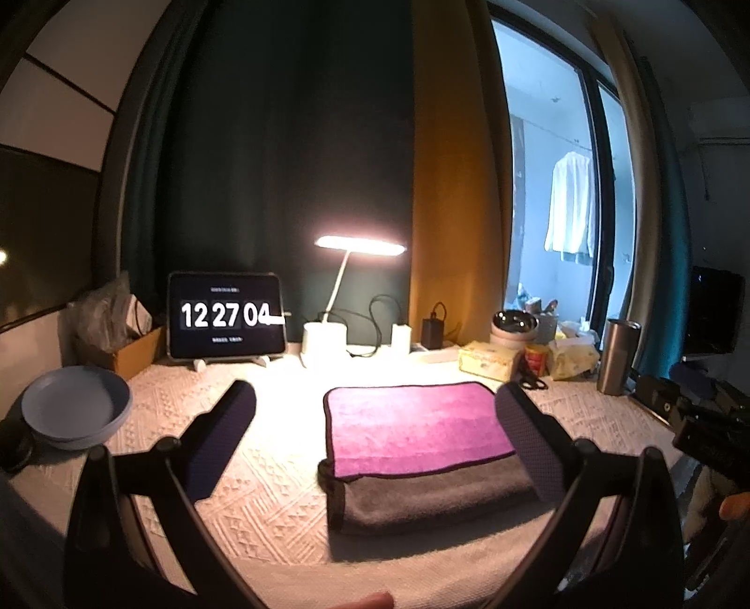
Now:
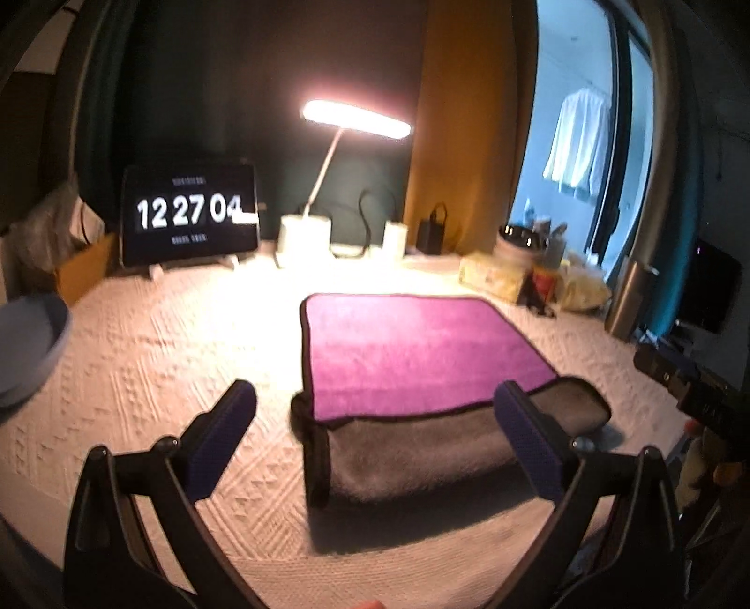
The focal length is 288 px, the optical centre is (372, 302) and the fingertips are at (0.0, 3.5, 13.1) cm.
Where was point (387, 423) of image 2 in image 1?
[389, 478]
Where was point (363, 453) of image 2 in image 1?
[369, 497]
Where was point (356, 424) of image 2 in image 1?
[365, 479]
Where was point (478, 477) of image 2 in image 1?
[453, 512]
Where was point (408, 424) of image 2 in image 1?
[405, 479]
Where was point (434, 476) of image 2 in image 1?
[419, 510]
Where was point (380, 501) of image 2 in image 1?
[380, 525]
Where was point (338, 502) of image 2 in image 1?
[350, 526]
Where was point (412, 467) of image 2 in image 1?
[404, 505]
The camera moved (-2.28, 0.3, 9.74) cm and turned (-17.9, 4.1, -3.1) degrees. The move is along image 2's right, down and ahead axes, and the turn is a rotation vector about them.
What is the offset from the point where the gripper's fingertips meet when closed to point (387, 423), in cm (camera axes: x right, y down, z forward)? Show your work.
Same point in image 1: (389, 478)
Lens distortion: too large to triangulate
Depth by eye: about 21.0 cm
Right of the camera: about 1.2 cm
Down from the camera: about 9.4 cm
From the fingertips = (right, down, depth) - fingertips = (1.2, 9.4, 21.0) - (0.0, 3.5, 13.1) = (1.2, 5.9, 7.9) cm
Between the fingers? no
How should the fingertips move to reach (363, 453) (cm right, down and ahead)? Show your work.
Same point in image 1: (369, 497)
Lens distortion: too large to triangulate
Depth by eye: about 17.9 cm
Right of the camera: about -0.6 cm
Down from the camera: about 10.4 cm
From the fingertips = (right, down, depth) - fingertips = (-0.6, 10.4, 17.9) - (0.0, 3.5, 13.1) = (-0.6, 6.9, 4.8) cm
Between the fingers? no
